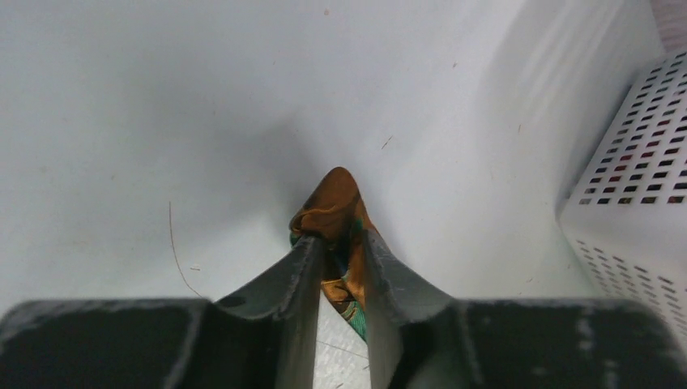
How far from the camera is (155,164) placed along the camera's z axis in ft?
0.434

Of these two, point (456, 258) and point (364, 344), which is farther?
point (456, 258)

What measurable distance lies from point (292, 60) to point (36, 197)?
0.108m

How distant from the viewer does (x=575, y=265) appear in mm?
310

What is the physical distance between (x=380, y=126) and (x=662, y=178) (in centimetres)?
19.2

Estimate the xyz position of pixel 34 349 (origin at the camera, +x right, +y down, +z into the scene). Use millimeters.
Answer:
(-28, 14, 31)

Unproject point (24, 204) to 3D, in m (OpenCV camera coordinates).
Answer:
(-0.107, 0.003, 0.114)

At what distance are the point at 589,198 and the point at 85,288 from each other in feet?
1.015

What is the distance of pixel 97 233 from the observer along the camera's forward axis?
0.126m

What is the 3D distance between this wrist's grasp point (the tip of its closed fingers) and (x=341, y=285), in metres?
0.023

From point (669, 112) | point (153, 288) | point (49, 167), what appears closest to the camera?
point (49, 167)

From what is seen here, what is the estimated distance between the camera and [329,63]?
16.4cm

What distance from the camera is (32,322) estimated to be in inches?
1.28

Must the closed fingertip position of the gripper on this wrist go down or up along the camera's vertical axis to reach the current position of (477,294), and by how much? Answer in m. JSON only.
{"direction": "down", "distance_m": 0.052}

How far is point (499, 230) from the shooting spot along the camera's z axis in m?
0.246

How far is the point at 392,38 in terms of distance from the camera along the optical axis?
18.0cm

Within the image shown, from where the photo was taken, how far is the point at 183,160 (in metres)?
0.137

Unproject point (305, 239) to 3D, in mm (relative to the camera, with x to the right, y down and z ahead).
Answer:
(-15, 16, 127)

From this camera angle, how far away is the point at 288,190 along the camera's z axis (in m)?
0.161

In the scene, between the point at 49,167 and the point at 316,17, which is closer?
the point at 49,167

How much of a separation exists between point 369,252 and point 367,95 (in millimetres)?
91

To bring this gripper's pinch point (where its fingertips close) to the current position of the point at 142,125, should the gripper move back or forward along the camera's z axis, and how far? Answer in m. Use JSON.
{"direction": "back", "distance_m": 0.021}

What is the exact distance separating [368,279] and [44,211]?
0.115 m

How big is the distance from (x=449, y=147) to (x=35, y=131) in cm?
19.1

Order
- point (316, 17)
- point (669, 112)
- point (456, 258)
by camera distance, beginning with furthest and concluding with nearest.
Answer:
point (669, 112) → point (456, 258) → point (316, 17)

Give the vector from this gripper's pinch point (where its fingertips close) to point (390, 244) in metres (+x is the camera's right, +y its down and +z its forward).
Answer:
(0.028, 0.010, 0.047)

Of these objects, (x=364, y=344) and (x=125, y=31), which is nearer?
(x=125, y=31)
